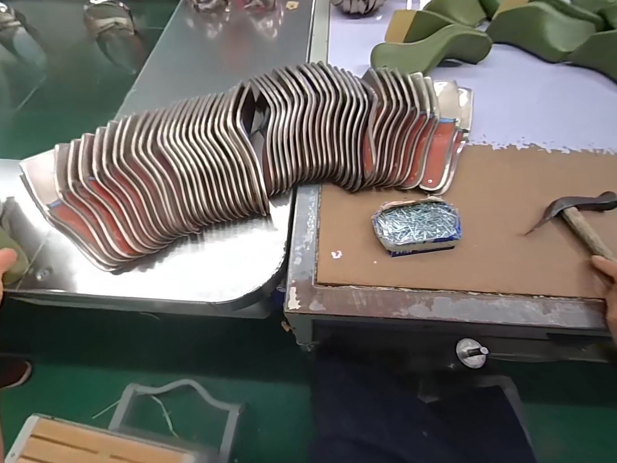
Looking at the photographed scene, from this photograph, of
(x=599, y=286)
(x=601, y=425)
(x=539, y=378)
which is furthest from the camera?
(x=539, y=378)

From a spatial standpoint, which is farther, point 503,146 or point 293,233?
point 503,146

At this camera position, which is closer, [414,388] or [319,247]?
[319,247]

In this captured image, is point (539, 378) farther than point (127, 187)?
Yes

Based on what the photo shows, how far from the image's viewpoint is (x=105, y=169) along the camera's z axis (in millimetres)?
429

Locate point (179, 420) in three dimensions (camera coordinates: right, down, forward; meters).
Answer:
(-0.462, 0.675, 0.972)

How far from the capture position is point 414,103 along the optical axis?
49.3 centimetres

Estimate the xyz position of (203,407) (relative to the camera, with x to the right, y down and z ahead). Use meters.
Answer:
(-0.388, 0.649, 1.005)

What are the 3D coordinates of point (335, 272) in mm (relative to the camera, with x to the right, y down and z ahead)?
(41, 63, 410)

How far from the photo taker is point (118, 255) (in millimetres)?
386

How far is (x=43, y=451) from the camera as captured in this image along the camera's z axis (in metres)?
0.564

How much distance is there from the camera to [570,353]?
75.6 centimetres

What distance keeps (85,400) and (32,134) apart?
1.201m

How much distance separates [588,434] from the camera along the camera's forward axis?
92.4 centimetres

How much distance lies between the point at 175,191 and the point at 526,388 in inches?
59.01

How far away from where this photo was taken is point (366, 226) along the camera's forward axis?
44.1 cm

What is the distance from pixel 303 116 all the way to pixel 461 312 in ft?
1.296

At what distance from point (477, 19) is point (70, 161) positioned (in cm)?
92.7

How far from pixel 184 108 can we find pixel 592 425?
4.999 ft

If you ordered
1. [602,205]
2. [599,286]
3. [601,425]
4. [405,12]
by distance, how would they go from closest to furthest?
[599,286] → [602,205] → [405,12] → [601,425]

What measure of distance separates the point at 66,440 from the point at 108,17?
3.377 feet

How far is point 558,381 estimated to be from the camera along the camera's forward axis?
100.3 cm

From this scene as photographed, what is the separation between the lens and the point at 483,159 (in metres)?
0.534
